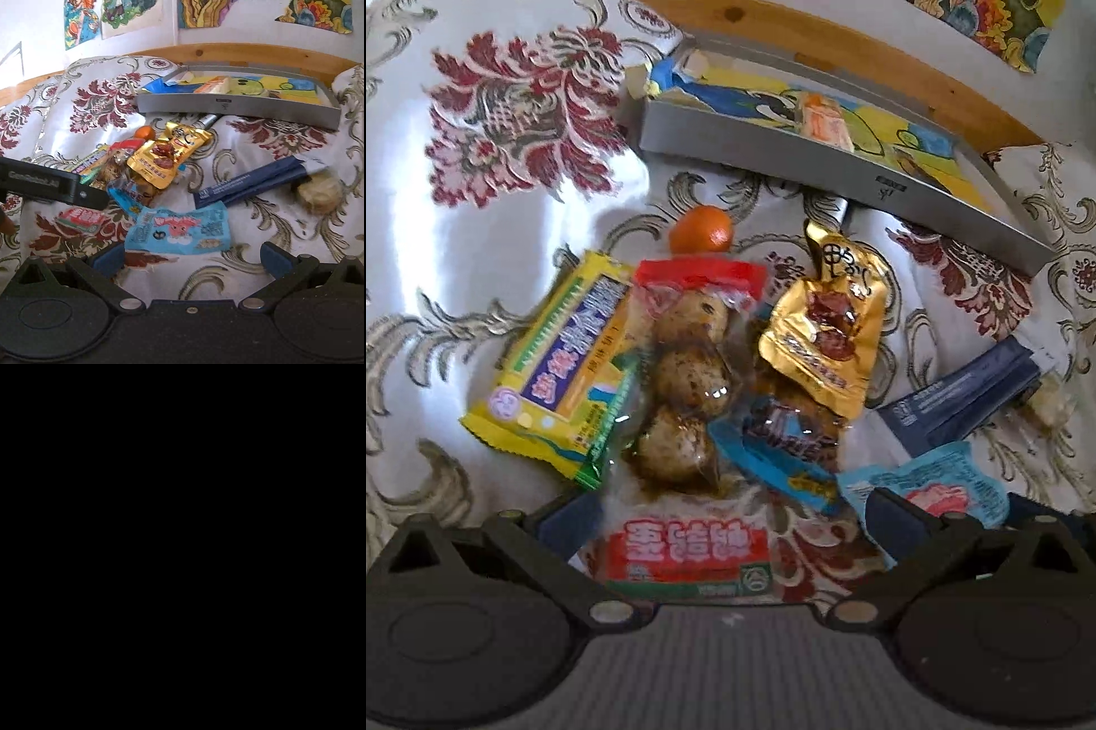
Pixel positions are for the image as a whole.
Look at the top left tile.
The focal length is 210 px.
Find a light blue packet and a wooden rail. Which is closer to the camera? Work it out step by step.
Light blue packet: pixel (179, 233), depth: about 17.7 cm
Wooden rail: pixel (246, 53), depth: about 43.7 cm
Comparison: 17.7 < 43.7
Closer to the camera: light blue packet
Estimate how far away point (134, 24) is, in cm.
52.0
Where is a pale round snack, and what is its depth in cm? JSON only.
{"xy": [320, 192], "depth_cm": 18.4}
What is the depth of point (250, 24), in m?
0.433
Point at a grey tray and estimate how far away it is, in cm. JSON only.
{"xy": [235, 105], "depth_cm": 29.1}
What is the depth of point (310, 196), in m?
0.187
